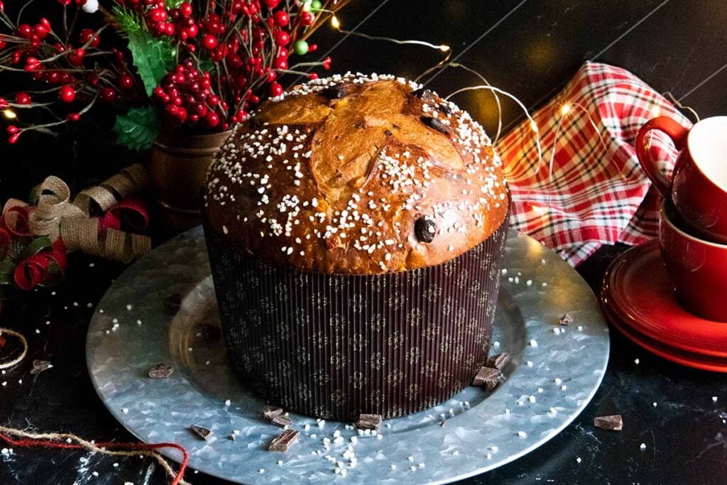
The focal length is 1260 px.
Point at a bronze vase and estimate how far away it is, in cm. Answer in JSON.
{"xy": [181, 176], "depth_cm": 94.0}
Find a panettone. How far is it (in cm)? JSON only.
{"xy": [357, 246], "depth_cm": 74.8}
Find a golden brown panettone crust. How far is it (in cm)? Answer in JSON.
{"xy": [356, 179], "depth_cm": 76.1}
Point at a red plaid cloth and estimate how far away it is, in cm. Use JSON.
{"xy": [587, 164], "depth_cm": 100.8}
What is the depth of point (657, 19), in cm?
97.6
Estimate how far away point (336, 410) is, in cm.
80.4
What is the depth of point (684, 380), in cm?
83.4
